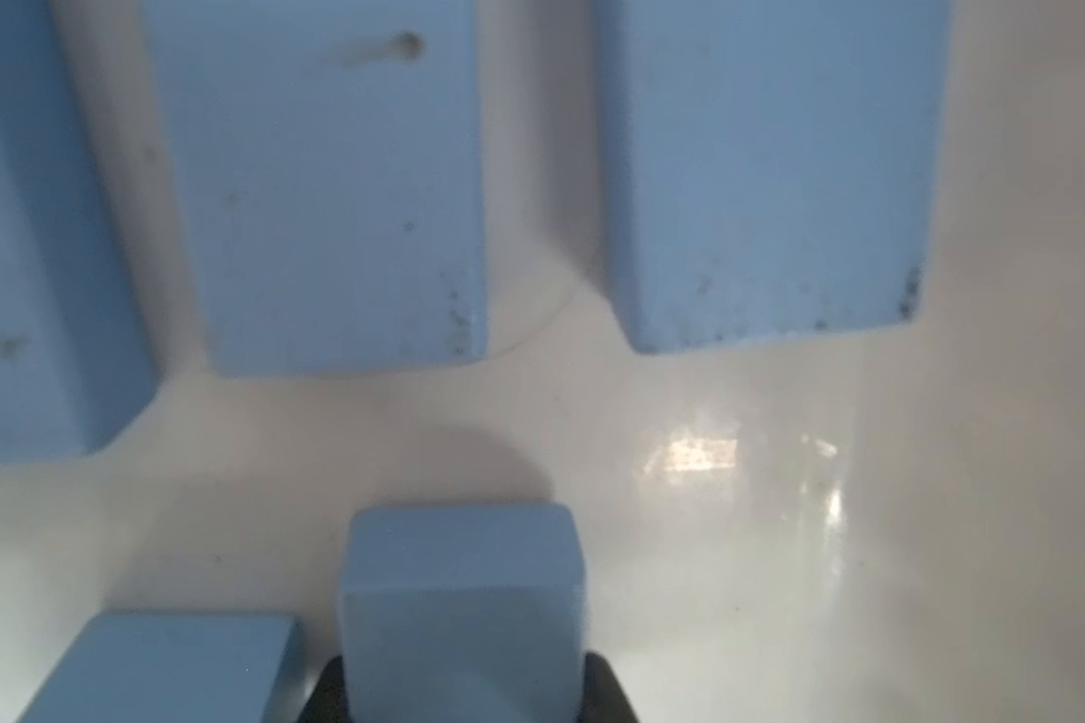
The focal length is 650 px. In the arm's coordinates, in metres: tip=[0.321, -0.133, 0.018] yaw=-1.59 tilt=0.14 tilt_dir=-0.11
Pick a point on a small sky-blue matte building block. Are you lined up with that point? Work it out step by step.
Small sky-blue matte building block: at (457, 582)
Spot straight below the gripper: (470, 682)
Error right in the image ≈ -0.002 m
Error up in the image ≈ 0.028 m
Image right, in the arm's axes = (cos(yaw), sin(yaw)) = (cos(-1.59), sin(-1.59)) = (-0.019, -1.000)
Image up, in the arm's axes = (-sin(yaw), cos(yaw)) = (1.000, -0.019)
Move = error right · image right + error up · image up = -0.002 · (-0.019, -1.000) + 0.028 · (1.000, -0.019) = (0.028, 0.001) m
New position = tip + move = (0.321, -0.133) + (0.028, 0.001) = (0.349, -0.132) m
Length of the move = √(0.028² + 0.001²) = 0.028 m
Lined up (within 0.02 m)? 0.028 ≥ 0.02, so no
